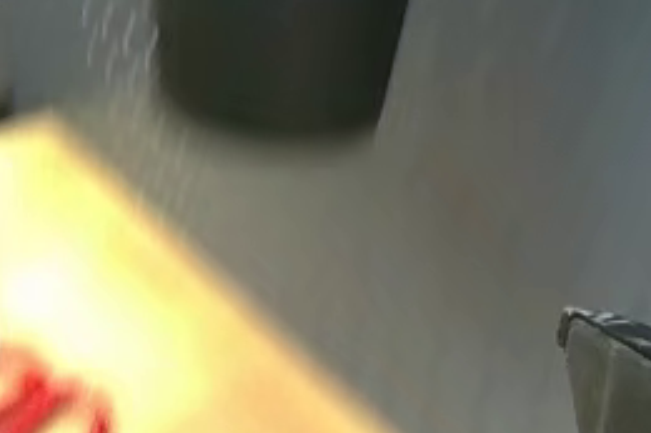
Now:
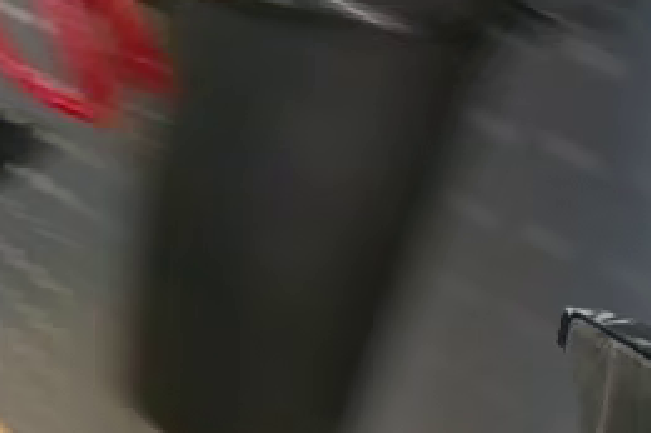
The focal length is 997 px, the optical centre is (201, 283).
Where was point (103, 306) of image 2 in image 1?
hidden
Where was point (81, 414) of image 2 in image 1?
[203, 173]
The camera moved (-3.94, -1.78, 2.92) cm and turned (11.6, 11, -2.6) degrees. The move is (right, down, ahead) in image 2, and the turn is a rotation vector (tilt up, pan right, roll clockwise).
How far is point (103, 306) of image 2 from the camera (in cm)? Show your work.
In image 1: hidden, so can't triangulate
Depth ≈ 43.4 cm
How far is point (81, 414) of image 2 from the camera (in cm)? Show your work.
In image 1: (203, 173)
Lens distortion: small
Without the rotation = (203, 173) rotated by (-11.6, -11, 2.6) degrees = (9, 372)
Parallax in x = 9 − 81 = -72 px
Pixels from centre = 9 − 201 = -192 px
Depth = (focal length × move right − pixels from centre × move ahead) ÷ parallax = (997 × (-3.94) − (-192) × 2.92) ÷ (-72) = (-3928.18 − (-560.64)) ÷ (-72) = -3367.54 ÷ (-72) = 46.8 cm
